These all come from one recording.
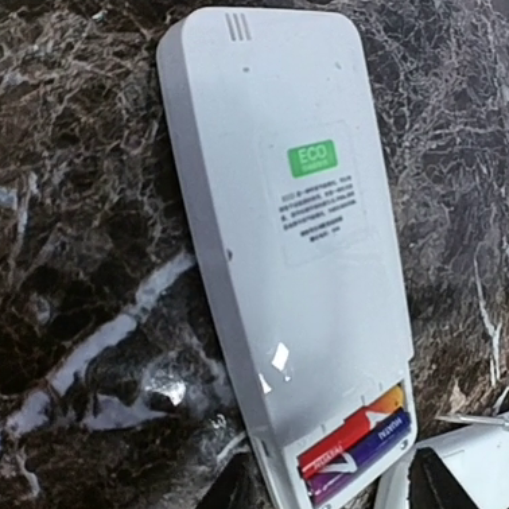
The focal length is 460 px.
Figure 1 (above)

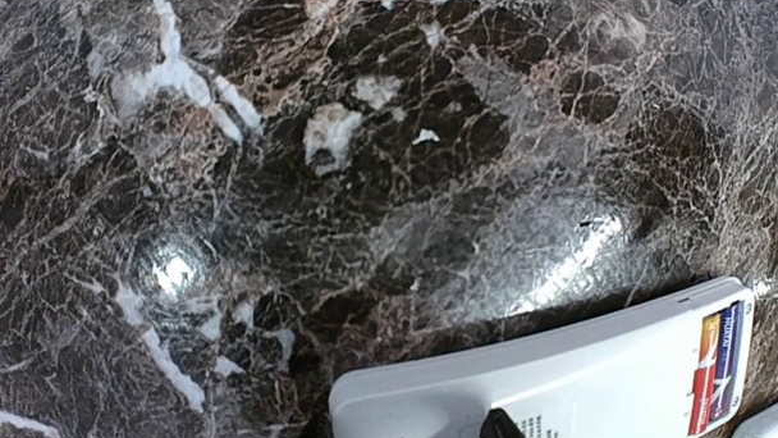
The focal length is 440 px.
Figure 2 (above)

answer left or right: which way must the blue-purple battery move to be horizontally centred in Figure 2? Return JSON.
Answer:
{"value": "left"}
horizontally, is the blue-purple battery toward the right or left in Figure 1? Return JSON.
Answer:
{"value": "right"}
